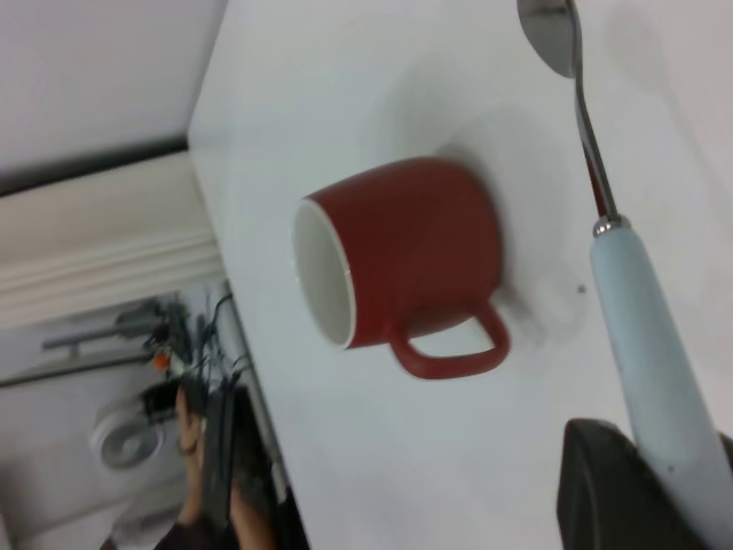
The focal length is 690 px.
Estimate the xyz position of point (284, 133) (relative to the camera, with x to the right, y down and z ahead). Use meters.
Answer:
(-0.065, -0.127, 0.593)

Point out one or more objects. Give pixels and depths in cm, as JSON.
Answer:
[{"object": "pale wall", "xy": [92, 69], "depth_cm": 69.6}]

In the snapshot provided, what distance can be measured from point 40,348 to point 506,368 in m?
1.86

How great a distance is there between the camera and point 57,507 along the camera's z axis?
9.025 feet

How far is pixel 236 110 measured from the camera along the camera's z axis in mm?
697

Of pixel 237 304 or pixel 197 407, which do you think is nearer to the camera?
pixel 237 304

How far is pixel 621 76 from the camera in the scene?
0.26 meters

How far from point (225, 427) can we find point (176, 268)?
1.847 ft

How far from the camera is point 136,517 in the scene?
286.8 cm

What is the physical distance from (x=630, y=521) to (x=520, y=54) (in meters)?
0.26

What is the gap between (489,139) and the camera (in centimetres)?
34.2

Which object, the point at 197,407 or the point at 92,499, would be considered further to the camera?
the point at 92,499

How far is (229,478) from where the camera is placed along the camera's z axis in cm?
136.7

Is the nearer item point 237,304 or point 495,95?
point 495,95

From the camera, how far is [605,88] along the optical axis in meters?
0.27

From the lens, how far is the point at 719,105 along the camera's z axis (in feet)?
0.75

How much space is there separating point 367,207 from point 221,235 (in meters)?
0.59

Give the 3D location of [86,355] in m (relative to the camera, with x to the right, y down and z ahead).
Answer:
(-0.764, 0.204, 1.954)
